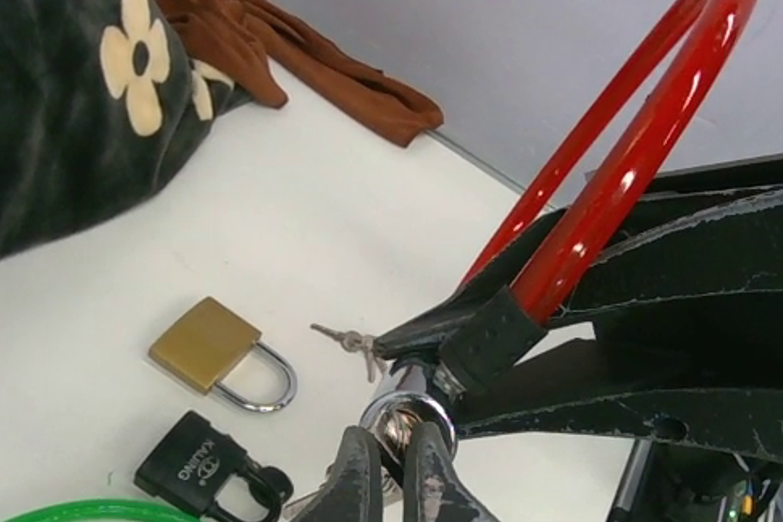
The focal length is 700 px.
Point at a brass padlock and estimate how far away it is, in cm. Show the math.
Pixel: (204, 346)
Edge pixels: (175, 323), (287, 402)
Size in the image = √((287 - 175)² + (402 - 323)²) = 137 px
Physical size ≈ 9.8 cm
Depth = focal length · physical size / size in the image = 700 · 9.8 / 137 = 50.1 cm
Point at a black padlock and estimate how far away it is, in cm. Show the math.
Pixel: (194, 461)
Edge pixels: (193, 516), (241, 446)
Size in the image = √((241 - 193)² + (516 - 446)²) = 85 px
Physical size ≈ 5.3 cm
Depth = focal length · physical size / size in the image = 700 · 5.3 / 85 = 43.6 cm
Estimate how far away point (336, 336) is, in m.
0.561
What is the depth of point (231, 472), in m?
0.444
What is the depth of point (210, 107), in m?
0.631
